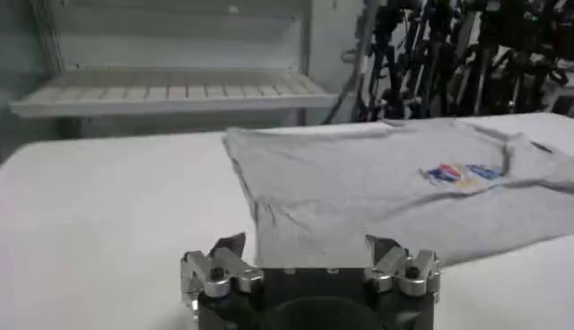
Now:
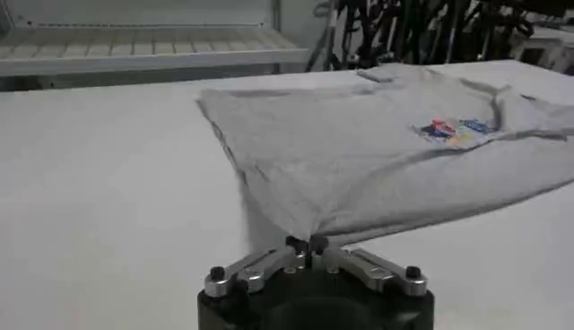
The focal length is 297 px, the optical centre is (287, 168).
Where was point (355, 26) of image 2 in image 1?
[382, 73]
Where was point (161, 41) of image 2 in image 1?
[195, 84]
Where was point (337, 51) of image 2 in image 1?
[365, 96]
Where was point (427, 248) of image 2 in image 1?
out of view
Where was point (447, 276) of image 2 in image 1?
out of view
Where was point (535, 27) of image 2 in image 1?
[568, 74]
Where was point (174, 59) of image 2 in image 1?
[205, 103]
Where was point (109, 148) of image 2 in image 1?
[142, 208]
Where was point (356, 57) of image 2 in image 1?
[383, 102]
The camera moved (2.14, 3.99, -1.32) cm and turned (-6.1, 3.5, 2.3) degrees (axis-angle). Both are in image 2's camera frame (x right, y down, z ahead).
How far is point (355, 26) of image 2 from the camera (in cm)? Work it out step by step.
Same point in image 1: (382, 73)
Lens distortion: small
With the camera's turn undone = (382, 73) rotated by (6.1, -3.5, -2.3) degrees = (361, 35)
Disparity in y = 35 − 26 = 9 px, too small to triangulate
Estimated depth ≈ 113.0 cm
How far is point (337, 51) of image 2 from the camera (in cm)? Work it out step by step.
Same point in image 1: (365, 96)
Lens distortion: small
With the camera's turn undone = (365, 96) rotated by (6.1, -3.5, -2.3) degrees = (344, 60)
Disparity in y = 60 − 51 = 9 px, too small to triangulate
Estimated depth ≈ 126.4 cm
